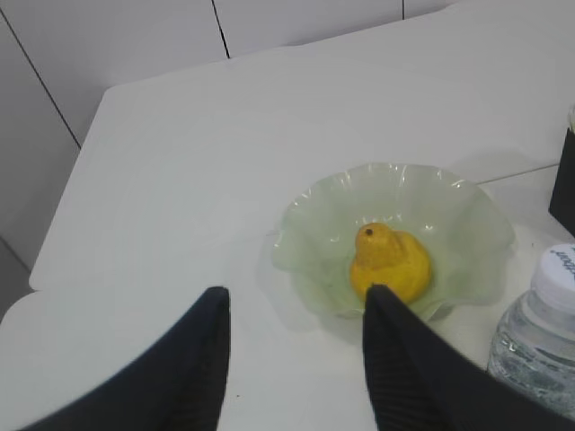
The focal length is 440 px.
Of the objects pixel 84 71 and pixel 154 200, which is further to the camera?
pixel 84 71

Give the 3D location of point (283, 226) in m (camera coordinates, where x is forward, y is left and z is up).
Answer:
(0.462, 0.005, -0.027)

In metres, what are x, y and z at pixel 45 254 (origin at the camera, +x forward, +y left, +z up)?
(0.579, 0.315, -0.069)

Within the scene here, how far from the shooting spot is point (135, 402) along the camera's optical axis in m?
0.068

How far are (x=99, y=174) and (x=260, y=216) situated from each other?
31.5 centimetres

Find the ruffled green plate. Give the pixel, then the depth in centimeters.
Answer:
(449,192), 46.3 centimeters

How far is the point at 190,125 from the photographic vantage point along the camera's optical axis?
2.578 feet

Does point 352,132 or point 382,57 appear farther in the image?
point 382,57

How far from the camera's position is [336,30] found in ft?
3.251

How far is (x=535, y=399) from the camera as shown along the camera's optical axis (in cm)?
24.0

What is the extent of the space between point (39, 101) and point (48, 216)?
32.9 cm

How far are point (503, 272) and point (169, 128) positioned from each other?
0.589 meters

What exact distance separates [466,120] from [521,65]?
18.7 cm

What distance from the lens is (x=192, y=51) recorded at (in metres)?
0.976

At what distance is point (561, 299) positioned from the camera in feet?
0.675

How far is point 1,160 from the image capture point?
104.9cm

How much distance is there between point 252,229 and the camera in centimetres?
54.2

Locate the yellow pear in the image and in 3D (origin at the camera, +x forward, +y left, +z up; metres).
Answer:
(391, 262), at (0.380, -0.089, -0.053)

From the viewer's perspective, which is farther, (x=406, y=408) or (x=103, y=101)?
(x=103, y=101)
